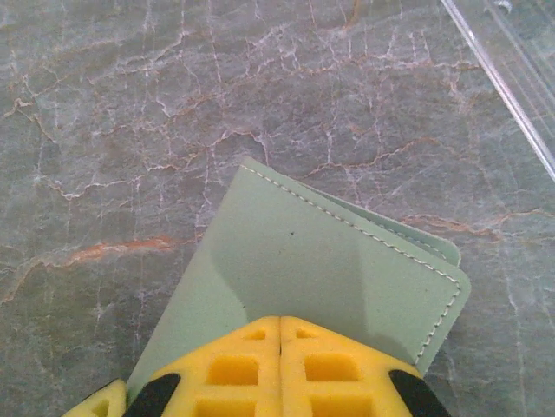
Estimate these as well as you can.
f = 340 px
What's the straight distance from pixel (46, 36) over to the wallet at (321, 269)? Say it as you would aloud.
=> Twenty-one centimetres.
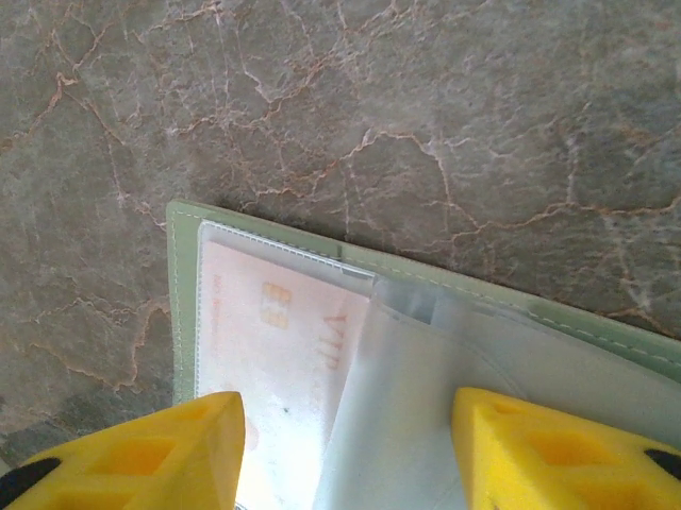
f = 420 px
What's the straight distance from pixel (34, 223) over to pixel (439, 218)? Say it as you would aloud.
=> Nineteen centimetres.
